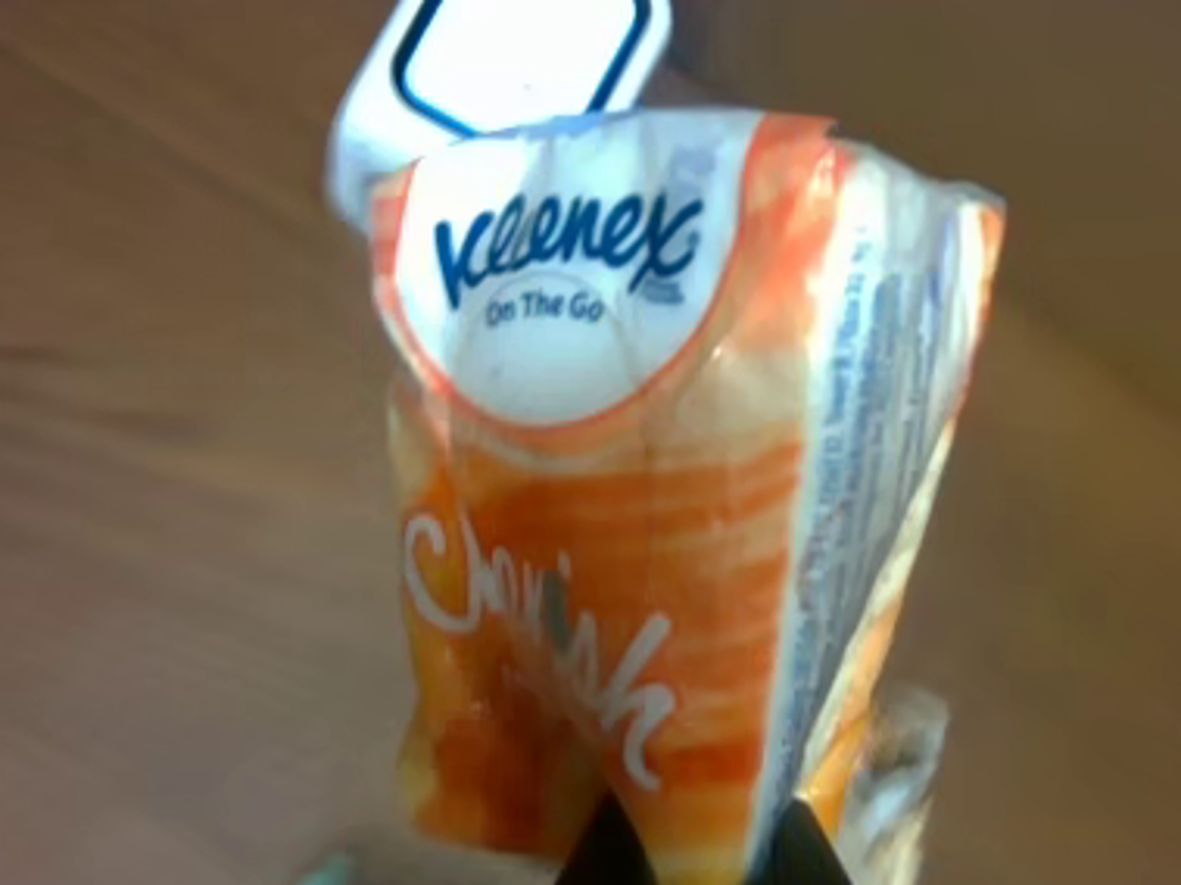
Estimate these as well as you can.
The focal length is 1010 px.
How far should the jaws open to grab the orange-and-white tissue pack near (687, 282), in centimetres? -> 5.1
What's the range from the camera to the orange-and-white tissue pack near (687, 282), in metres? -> 0.076
